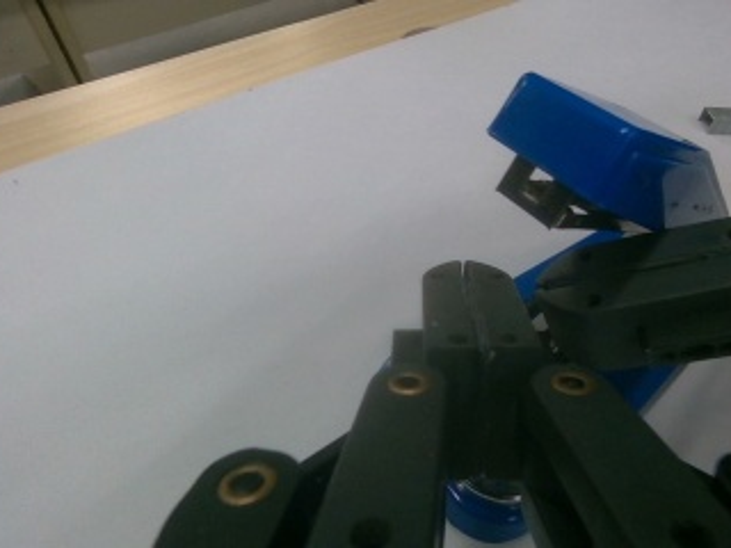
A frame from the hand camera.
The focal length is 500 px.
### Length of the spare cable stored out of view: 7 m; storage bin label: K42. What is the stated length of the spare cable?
7 m

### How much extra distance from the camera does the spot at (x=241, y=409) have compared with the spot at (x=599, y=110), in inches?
~2.5 in

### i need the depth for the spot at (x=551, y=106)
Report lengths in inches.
~3.4 in

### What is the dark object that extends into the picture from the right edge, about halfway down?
It is a dark finger-like part that appears to belong to another gripper.

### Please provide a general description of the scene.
Dark gripper fingers with brass-coloured fittings reach over a white surface with a light wooden edge. A blue stapler lies partly behind them with its upper section raised, and a second dark gripper part enters from the right. A small grey metal piece rests near the right edge.

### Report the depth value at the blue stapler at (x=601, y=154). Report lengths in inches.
~3.1 in

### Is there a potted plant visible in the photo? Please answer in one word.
No

